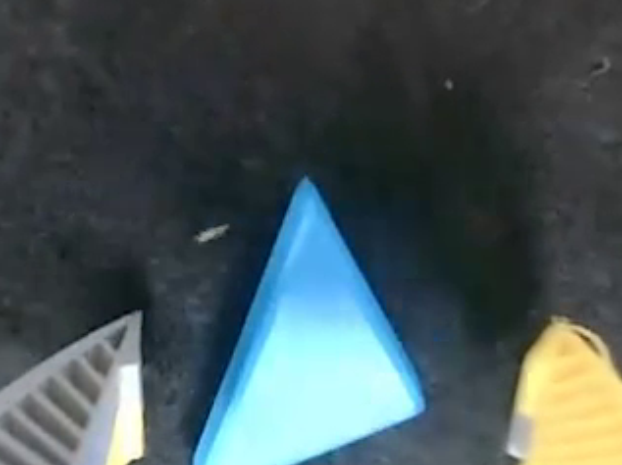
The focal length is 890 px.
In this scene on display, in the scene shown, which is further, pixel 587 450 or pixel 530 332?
pixel 530 332

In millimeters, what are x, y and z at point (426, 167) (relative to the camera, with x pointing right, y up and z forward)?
(14, 8, 114)

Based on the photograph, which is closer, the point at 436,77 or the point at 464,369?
the point at 436,77

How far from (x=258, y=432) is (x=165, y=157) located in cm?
4.0

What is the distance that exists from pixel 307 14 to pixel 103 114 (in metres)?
0.027

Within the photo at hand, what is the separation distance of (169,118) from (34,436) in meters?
0.040

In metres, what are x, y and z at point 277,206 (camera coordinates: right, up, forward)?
(-0.004, 0.003, 0.114)

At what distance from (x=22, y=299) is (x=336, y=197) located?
4.3cm

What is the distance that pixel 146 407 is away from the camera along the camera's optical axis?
125 millimetres

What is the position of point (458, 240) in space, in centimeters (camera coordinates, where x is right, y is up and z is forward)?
(1.9, -0.1, 12.0)

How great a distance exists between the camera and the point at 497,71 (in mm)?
110

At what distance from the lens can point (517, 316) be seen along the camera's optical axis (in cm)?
12.7

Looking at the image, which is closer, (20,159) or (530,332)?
(20,159)

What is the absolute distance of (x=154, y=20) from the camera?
0.329ft

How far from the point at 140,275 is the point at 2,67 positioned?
3.2cm

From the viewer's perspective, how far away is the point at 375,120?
0.362 ft

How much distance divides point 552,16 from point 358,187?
0.098 feet

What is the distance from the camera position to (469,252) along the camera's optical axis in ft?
0.397

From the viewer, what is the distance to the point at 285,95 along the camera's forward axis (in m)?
0.107

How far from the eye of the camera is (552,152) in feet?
0.381

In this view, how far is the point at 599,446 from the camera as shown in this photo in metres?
0.105
